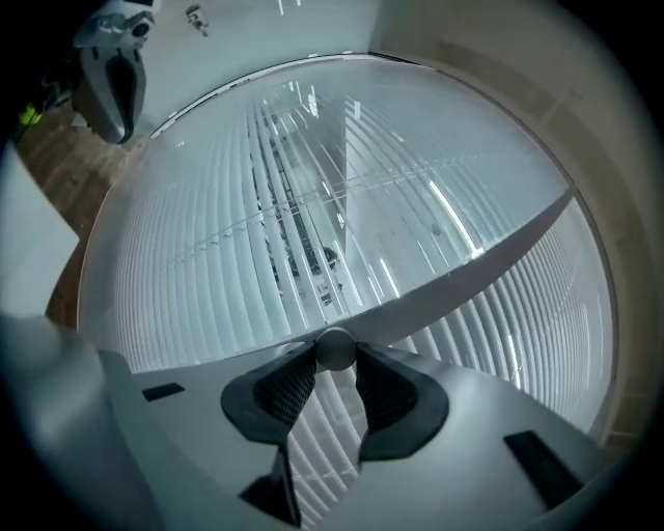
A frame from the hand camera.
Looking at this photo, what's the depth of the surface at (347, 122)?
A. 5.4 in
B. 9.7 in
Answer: B. 9.7 in
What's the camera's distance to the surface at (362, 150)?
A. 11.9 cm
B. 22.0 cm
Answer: B. 22.0 cm
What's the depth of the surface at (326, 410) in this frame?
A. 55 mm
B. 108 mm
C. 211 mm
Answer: B. 108 mm
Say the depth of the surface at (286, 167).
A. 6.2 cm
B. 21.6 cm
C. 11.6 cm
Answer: B. 21.6 cm
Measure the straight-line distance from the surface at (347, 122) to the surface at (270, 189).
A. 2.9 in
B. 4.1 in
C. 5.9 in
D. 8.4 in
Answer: D. 8.4 in
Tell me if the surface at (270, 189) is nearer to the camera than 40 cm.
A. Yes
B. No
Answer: A. Yes
